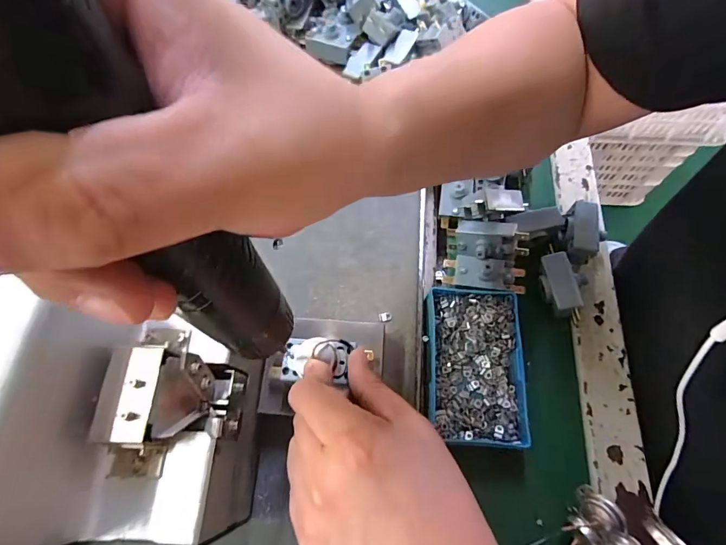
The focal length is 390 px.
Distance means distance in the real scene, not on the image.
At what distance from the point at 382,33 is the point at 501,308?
0.27 metres

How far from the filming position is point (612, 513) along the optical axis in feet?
0.77

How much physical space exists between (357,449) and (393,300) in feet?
0.50

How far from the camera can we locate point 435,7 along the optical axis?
38.0 cm

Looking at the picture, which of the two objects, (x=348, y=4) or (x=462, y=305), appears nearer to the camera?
(x=462, y=305)

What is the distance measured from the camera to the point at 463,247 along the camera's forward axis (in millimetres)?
339

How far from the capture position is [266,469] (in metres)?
0.27

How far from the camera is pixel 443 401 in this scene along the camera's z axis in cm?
29.9

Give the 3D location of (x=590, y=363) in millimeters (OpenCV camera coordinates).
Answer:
(180, 72, 311)

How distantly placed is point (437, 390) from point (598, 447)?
0.12m

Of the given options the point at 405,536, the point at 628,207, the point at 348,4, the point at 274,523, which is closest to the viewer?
the point at 405,536

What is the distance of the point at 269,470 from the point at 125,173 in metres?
0.26

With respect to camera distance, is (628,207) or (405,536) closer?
(405,536)

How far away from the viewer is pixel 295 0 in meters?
0.39

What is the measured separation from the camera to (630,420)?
292 millimetres

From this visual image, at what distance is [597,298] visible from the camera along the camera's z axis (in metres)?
0.33

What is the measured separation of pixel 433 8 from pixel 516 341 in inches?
12.59

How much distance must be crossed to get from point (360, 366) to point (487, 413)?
12.2cm

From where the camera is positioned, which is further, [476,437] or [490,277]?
[490,277]

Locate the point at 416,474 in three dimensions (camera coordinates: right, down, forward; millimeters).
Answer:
(24, 90, 175)

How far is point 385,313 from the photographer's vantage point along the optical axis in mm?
305

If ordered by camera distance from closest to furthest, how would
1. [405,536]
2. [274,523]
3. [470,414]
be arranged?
1. [405,536]
2. [274,523]
3. [470,414]

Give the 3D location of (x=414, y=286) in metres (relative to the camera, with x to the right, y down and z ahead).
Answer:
(0.041, 0.011, 0.315)
